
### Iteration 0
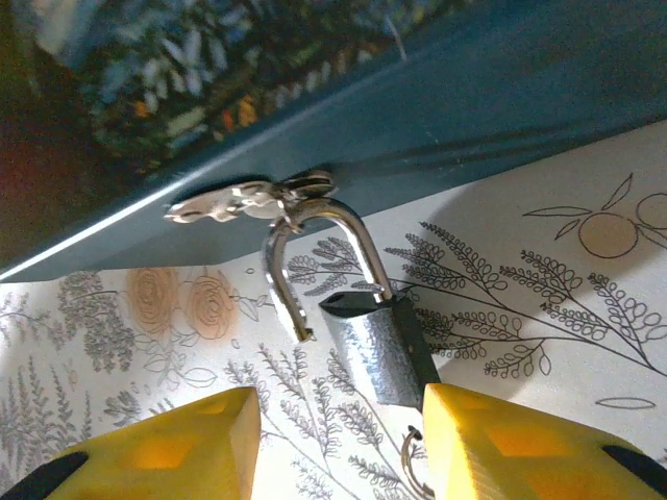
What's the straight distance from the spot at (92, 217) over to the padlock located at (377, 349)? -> 2.7 inches or so.
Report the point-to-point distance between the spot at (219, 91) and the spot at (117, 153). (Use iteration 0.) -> Close to 1.0 inches.
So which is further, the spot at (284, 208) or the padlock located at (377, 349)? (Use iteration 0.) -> The padlock located at (377, 349), it's more distant.

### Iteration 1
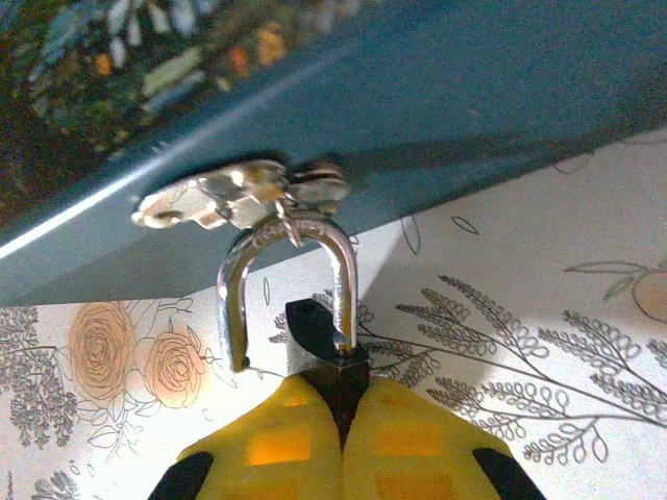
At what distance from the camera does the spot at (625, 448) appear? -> Its depth is about 3.3 inches.
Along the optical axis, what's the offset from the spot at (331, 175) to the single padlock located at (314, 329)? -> By about 1.0 inches.
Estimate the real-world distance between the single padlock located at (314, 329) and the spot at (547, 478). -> About 2.4 inches, straight-line.
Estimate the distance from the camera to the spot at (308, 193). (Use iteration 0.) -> About 3.3 inches from the camera.
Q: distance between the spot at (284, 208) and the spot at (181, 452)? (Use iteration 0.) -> Roughly 1.9 inches.
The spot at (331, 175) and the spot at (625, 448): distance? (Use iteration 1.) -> Looks like 3.2 inches.
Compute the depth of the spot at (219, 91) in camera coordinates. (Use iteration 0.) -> Close to 2.3 inches.
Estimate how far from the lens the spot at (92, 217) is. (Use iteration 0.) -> Depth: 2.9 inches.
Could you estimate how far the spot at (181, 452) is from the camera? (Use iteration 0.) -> About 2.8 inches from the camera.
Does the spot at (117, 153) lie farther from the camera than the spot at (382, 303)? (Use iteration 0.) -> No
